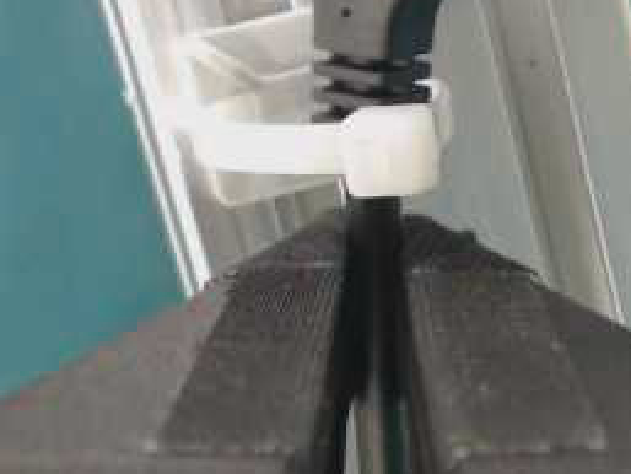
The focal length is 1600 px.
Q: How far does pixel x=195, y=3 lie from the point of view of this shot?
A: 18.0 cm
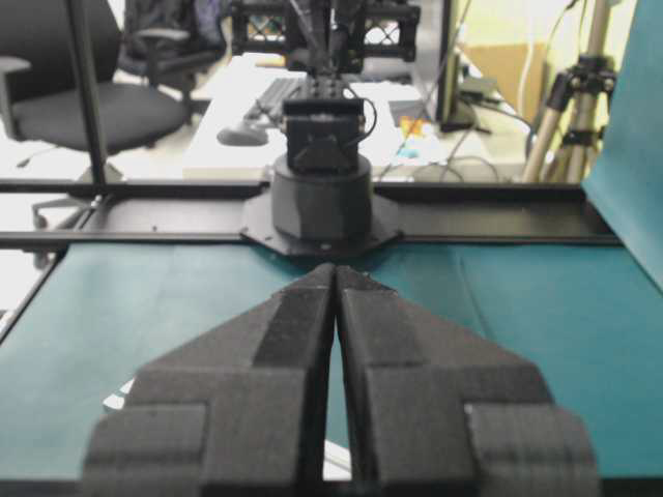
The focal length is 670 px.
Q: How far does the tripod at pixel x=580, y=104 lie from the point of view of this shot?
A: 111.6 cm
